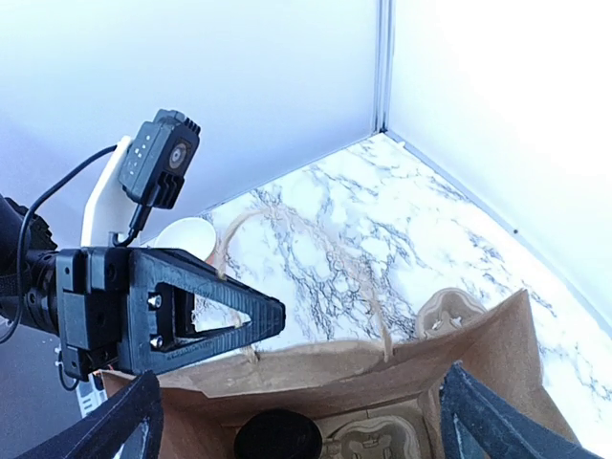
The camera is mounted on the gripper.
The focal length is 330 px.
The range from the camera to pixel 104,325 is 5.5 inches.
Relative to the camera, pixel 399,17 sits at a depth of 23.4 inches.
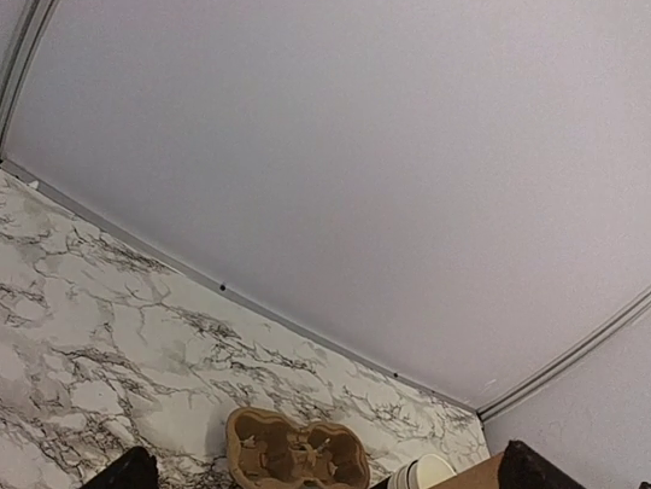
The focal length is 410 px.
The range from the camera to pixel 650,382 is 25.9 inches.
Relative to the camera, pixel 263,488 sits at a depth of 14.7 inches.
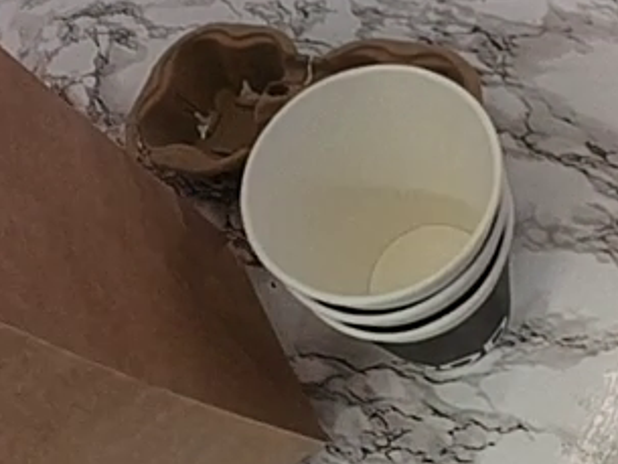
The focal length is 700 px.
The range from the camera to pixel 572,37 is 15.2 inches.
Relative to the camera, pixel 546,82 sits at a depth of 14.9 inches.
